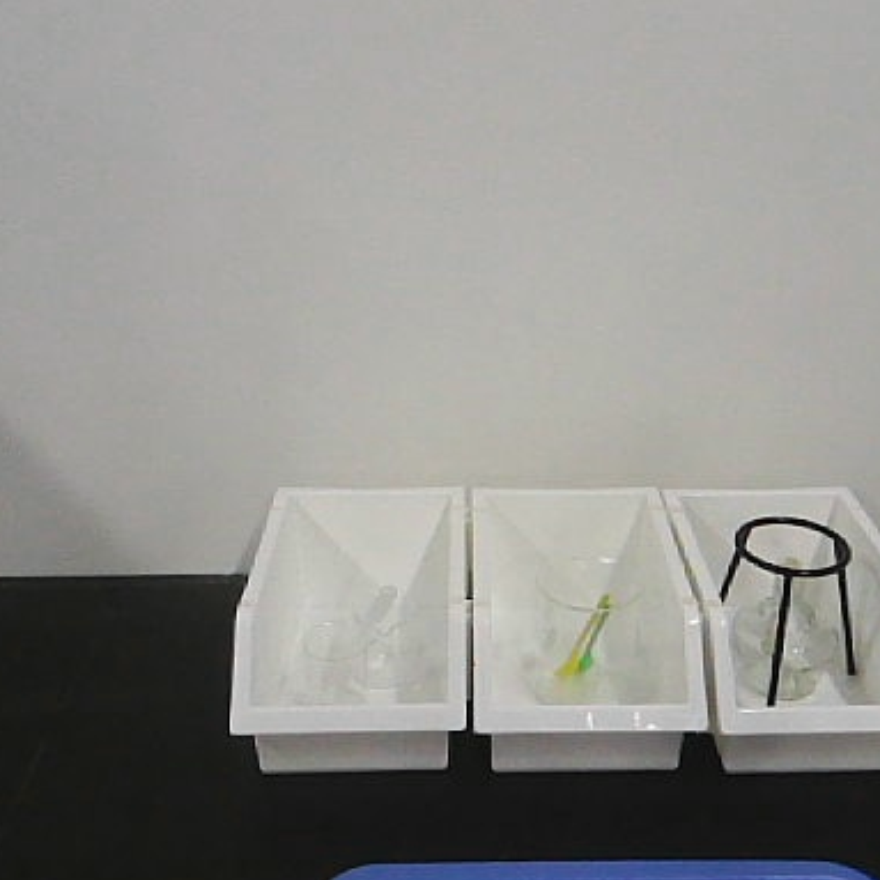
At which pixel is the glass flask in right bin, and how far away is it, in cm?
(814, 674), 87.1 cm
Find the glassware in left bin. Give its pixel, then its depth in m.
(361, 660), 0.880 m
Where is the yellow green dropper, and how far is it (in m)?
(580, 662), 0.860 m
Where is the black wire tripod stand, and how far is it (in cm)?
(743, 557), 92.9 cm
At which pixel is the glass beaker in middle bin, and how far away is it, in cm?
(582, 612), 94.3 cm
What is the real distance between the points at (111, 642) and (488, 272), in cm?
43.2
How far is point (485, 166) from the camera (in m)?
0.880
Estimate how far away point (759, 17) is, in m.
0.842
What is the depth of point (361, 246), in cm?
90.1
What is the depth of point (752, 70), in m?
0.857
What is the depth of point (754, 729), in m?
0.747
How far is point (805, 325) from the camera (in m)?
0.934
